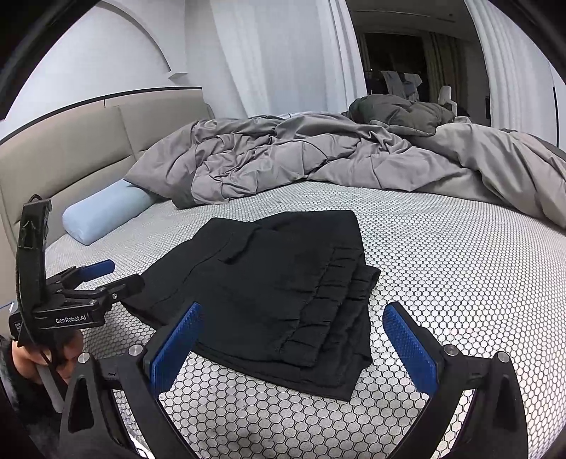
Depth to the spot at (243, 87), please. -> 1620 mm.
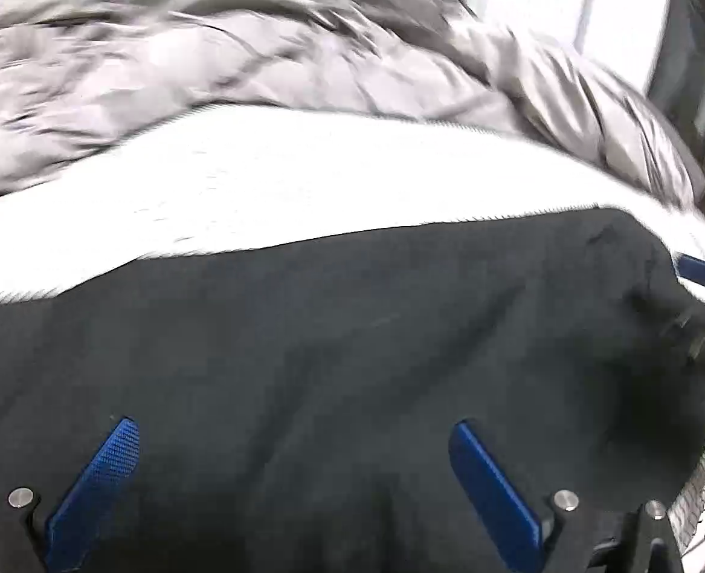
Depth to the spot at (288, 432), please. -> 156 mm.
